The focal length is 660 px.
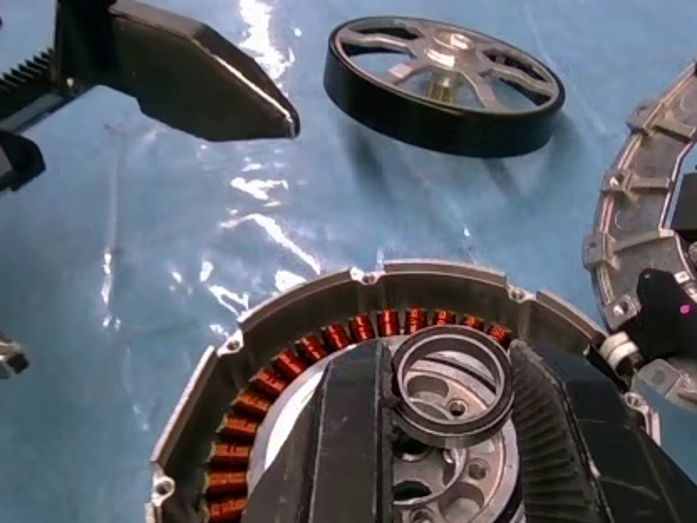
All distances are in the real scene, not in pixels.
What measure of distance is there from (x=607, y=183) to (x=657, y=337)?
40 millimetres

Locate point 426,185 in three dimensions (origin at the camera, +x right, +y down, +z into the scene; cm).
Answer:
(2.6, -2.5, 22.4)

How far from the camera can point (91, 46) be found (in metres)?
0.169

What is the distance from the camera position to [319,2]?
0.339 metres

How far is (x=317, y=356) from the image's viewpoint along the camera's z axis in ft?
0.470

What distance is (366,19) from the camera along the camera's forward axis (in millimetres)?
252

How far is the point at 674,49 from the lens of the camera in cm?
27.0

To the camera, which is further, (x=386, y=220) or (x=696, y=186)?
(x=386, y=220)

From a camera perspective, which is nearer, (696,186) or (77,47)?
(696,186)

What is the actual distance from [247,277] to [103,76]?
0.067 metres

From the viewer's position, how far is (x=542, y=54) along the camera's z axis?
0.279 meters

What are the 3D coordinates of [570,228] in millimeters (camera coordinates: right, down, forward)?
(69, -10, 202)

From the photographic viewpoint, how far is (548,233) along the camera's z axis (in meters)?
0.201

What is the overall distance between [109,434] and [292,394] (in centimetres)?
5.9

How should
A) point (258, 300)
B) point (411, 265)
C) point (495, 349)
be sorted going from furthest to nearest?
point (258, 300) > point (411, 265) > point (495, 349)

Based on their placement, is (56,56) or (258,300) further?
(258,300)

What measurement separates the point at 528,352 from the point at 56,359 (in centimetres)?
14.4

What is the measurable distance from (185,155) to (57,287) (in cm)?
7.2

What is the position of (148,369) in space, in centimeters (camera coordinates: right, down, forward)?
(-5.4, 3.0, 18.0)

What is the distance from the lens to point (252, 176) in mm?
237

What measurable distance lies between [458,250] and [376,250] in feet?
0.082

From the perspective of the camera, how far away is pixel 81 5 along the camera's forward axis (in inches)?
6.44

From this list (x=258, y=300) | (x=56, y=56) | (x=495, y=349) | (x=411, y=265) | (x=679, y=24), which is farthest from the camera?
(x=679, y=24)
